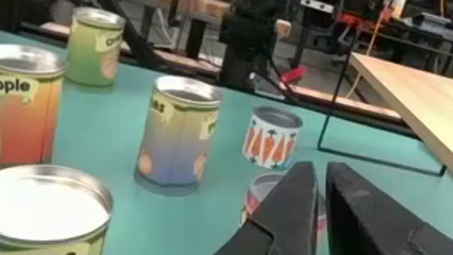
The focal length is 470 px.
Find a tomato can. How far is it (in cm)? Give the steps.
Position in the image: (96, 36)
Endpoints: (68, 43), (119, 52)
Apparent size = sqrt((119 - 68)**2 + (52 - 43)**2) = 52 px
Physical size ~ 5.9 cm
Distance = focal length * physical size / apparent size = 470 * 5.9 / 52 = 53.3 cm
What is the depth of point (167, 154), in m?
0.410
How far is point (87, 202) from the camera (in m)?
0.228
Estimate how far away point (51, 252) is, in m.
0.206
